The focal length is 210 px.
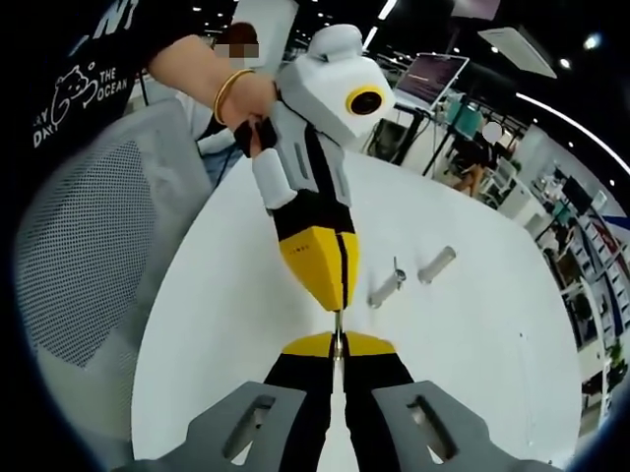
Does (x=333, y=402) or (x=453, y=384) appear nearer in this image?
(x=333, y=402)

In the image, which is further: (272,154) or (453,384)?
(453,384)

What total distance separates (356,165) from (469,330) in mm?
403

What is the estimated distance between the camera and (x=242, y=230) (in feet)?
0.828

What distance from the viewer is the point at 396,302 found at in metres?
0.242

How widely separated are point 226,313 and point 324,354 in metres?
0.142

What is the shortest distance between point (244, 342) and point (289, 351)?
11.4cm

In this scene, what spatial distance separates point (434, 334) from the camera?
22.1 centimetres

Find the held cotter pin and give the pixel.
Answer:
[337, 321]

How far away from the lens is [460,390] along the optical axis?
0.558ft

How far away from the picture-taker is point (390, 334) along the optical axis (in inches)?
8.29

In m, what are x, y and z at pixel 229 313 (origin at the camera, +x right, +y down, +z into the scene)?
(-0.097, 0.072, 0.181)

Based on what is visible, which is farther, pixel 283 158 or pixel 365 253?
pixel 365 253

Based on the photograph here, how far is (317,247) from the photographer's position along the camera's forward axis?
10.9 centimetres

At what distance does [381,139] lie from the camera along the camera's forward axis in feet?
6.667

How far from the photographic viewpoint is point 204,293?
0.607ft

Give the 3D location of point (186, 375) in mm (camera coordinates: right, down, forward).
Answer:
(-128, 122, 126)

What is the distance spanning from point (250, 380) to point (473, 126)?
2002 mm
